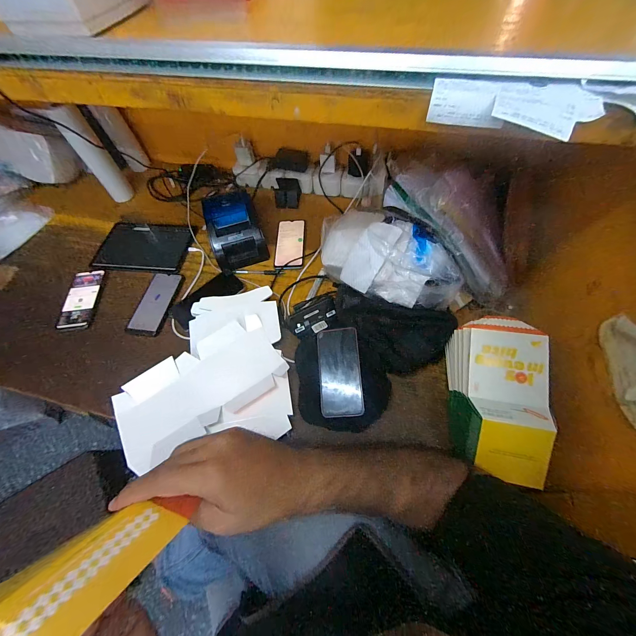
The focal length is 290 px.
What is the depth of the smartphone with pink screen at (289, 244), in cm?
74.2
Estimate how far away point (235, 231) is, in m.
0.646
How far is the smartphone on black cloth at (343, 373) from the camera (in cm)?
53.3
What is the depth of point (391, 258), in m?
0.499
